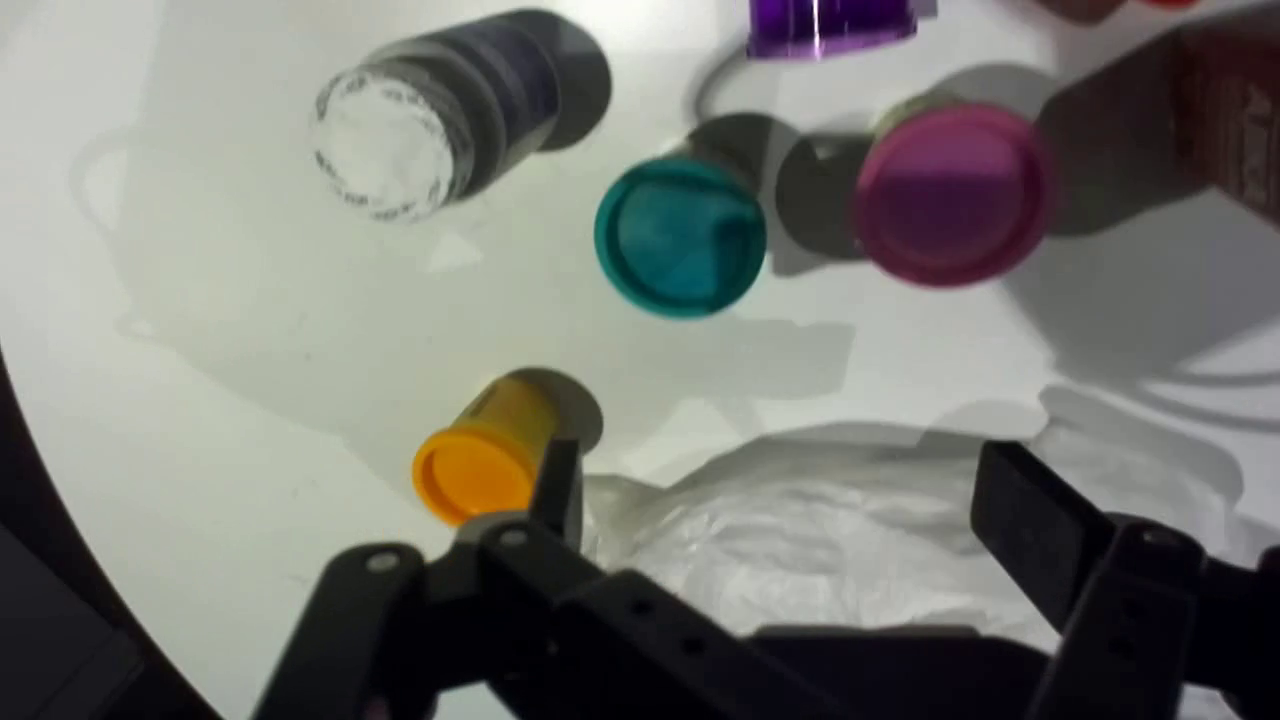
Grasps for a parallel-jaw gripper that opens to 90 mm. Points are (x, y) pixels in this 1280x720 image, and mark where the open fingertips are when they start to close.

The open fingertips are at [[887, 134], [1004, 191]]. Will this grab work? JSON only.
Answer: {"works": false, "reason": "too_narrow"}

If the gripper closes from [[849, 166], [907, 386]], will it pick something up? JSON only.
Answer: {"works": false, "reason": "finger_hits_object"}

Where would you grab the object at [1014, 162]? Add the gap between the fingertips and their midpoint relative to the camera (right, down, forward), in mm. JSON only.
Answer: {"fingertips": [[822, 229], [1071, 112]], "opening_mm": 73, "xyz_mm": [87, -56, 217]}

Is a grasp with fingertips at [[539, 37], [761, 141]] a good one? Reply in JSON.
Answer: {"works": false, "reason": "finger_hits_object"}

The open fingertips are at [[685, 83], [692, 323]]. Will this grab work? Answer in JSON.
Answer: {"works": true}

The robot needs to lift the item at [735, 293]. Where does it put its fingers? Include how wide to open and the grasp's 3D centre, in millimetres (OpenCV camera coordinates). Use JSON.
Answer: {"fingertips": [[587, 167], [793, 259]], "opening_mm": 73, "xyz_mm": [15, -48, 237]}

